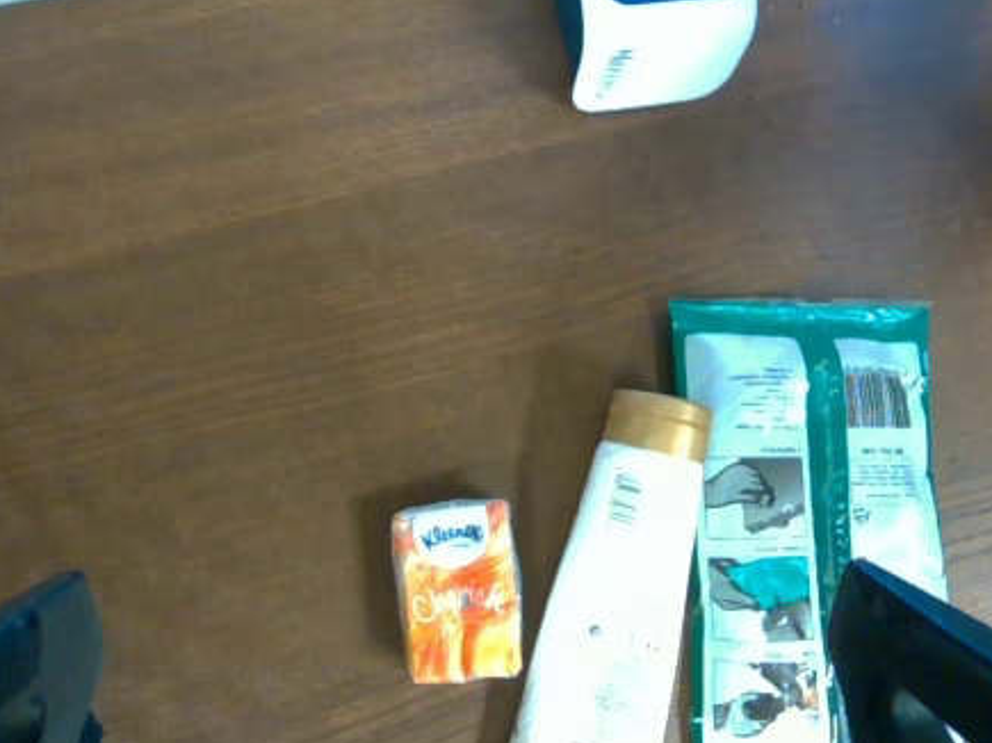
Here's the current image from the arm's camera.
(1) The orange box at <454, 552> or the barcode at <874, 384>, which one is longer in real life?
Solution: the orange box
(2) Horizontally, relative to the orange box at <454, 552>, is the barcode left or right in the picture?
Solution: right
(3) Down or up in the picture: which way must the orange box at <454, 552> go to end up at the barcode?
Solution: up
